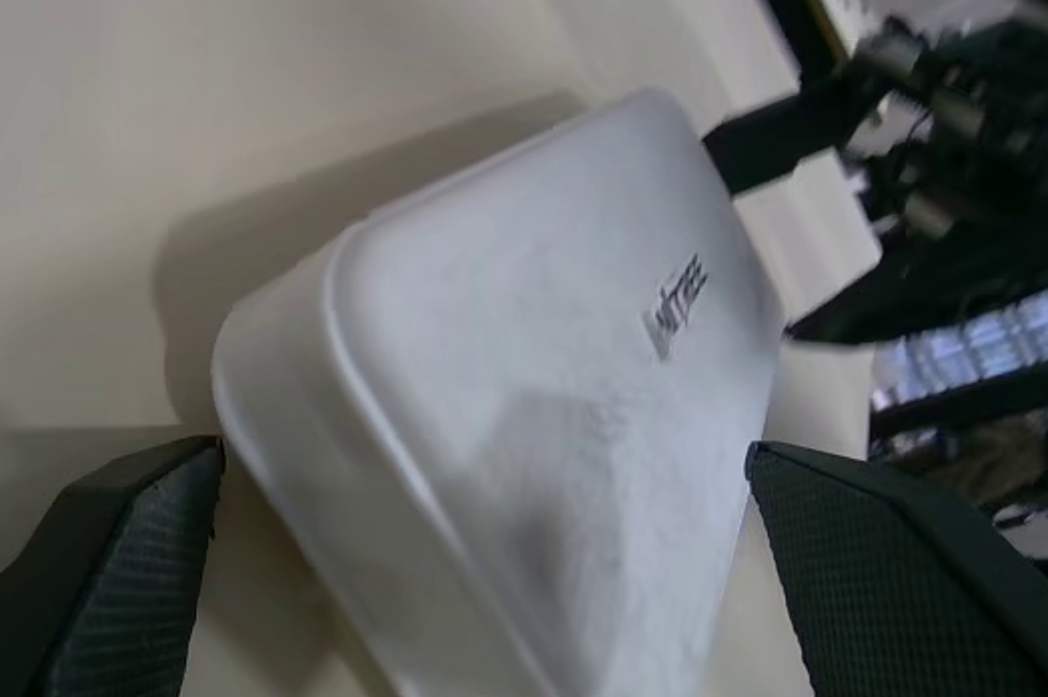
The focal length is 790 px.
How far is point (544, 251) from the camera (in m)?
0.116
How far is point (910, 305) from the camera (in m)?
0.187
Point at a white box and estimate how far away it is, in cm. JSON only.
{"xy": [493, 405], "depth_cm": 9.3}
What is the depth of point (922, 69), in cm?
19.4
